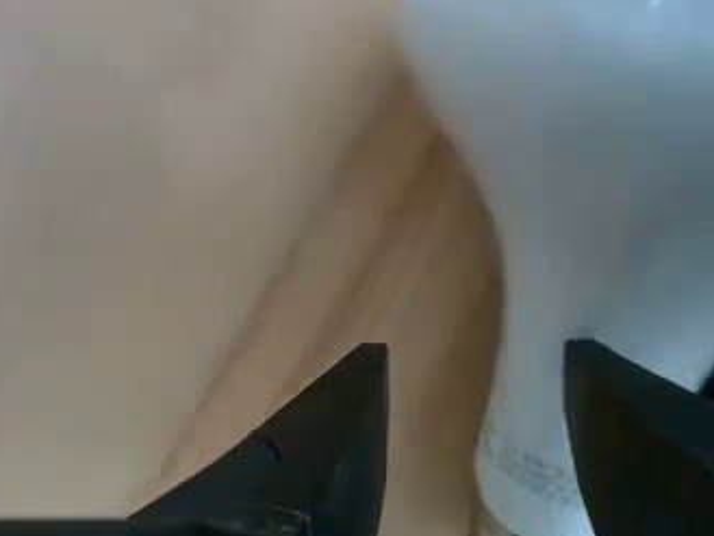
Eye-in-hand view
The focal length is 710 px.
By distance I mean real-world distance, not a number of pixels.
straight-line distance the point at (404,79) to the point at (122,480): 3.5 inches
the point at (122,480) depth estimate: 4.9 inches
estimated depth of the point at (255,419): 5.2 inches
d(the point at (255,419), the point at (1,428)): 1.6 inches
